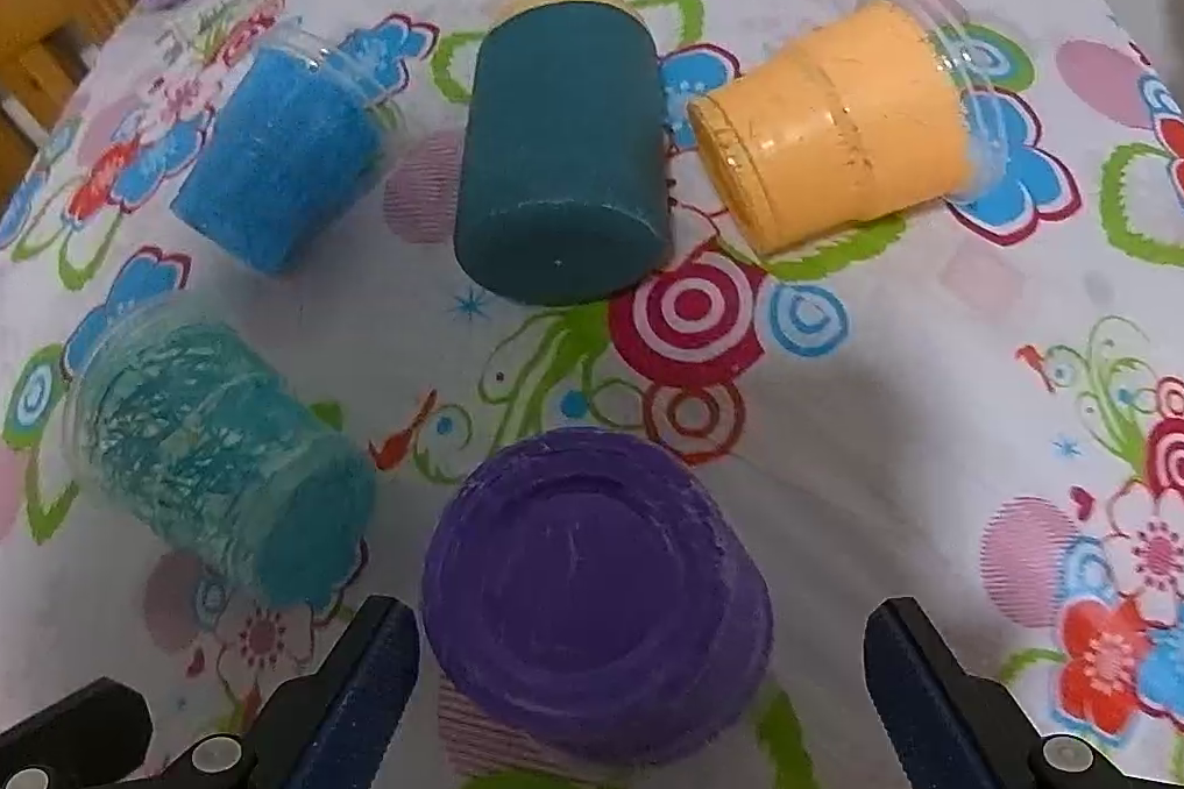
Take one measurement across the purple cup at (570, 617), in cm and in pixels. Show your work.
Actual size ≈ 5.2 cm
Edge pixels: (460, 692), (723, 516)
Size in pixels = √((723 − 460)² + (692 − 516)²) = 316 px
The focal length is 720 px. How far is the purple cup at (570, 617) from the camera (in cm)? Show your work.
Distance from the camera = focal length × actual size / size in pixels = 720 × 5.2 / 316 = 11.8 cm
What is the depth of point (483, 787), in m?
0.171
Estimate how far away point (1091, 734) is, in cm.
15.2
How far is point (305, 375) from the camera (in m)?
0.236
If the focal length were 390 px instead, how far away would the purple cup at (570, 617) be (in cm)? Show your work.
Distance from the camera = focal length × actual size / size in pixels = 390 × 5.2 / 316 = 6.4 cm
